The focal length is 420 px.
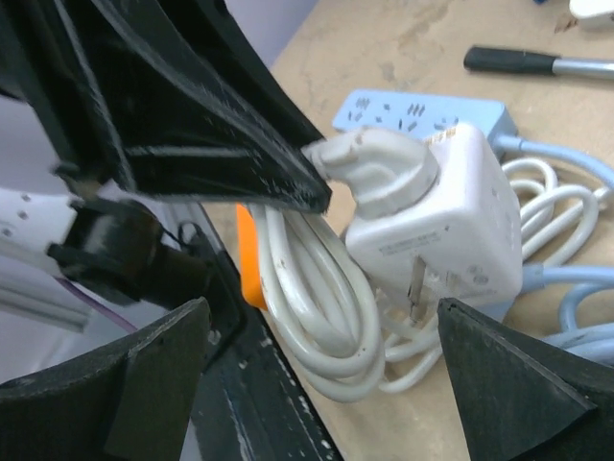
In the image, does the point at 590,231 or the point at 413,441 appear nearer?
the point at 590,231

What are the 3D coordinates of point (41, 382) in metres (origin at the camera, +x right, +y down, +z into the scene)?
(-0.047, 0.027, 0.076)

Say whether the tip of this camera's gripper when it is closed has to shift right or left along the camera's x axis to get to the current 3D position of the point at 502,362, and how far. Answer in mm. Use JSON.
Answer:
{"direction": "right", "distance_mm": 38}

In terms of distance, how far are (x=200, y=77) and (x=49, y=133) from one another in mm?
62

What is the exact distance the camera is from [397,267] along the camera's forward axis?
16.6cm

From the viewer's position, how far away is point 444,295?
0.560ft

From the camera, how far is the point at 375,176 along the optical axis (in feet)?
0.49

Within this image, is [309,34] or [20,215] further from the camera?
[309,34]

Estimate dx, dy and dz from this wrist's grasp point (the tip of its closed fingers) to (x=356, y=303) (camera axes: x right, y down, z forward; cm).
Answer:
(1.3, 0.0, 1.1)

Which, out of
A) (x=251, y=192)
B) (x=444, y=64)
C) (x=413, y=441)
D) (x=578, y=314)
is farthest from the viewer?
(x=444, y=64)

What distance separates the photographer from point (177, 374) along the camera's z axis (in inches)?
4.56

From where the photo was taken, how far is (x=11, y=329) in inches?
28.59

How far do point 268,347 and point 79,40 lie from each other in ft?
0.91

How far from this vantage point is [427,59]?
1.247 feet

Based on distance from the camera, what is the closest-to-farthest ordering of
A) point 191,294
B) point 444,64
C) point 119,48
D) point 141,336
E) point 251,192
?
point 141,336 < point 119,48 < point 251,192 < point 444,64 < point 191,294

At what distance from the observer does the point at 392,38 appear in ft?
1.44

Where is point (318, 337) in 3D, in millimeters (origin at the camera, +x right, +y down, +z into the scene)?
(4, 35, 137)

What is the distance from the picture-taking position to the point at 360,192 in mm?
157

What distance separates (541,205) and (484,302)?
0.269 feet

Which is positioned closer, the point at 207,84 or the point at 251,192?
the point at 207,84

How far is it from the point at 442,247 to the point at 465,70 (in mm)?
244

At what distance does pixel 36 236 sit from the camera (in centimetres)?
36.4

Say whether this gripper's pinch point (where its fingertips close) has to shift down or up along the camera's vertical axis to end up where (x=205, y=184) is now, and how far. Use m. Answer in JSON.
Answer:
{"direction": "up", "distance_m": 0.047}

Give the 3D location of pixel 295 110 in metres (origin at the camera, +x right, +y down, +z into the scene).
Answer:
(-0.005, -0.048, 0.169)

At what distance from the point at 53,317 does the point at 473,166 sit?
724 mm

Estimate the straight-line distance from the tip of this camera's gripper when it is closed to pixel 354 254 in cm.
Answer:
3.0

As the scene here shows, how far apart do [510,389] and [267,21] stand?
660mm
